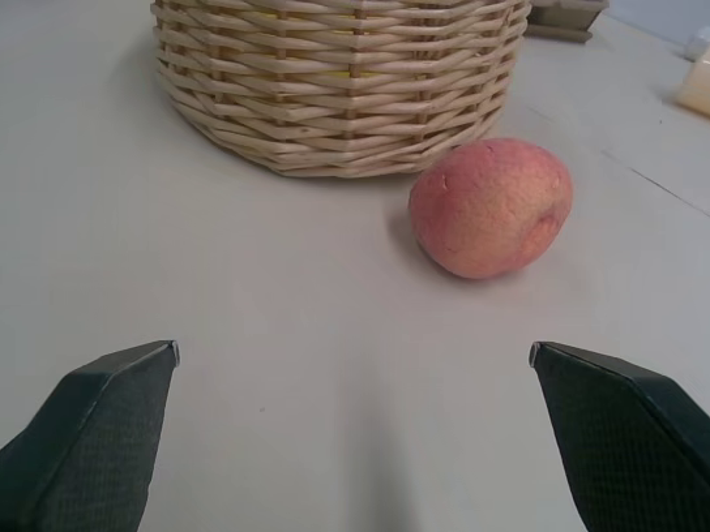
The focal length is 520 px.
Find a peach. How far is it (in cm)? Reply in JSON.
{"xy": [491, 205], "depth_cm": 19.5}
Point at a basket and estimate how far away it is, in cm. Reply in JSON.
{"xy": [323, 88], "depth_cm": 21.5}
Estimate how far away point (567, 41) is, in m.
0.515
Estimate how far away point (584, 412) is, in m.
0.083
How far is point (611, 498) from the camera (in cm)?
7.5
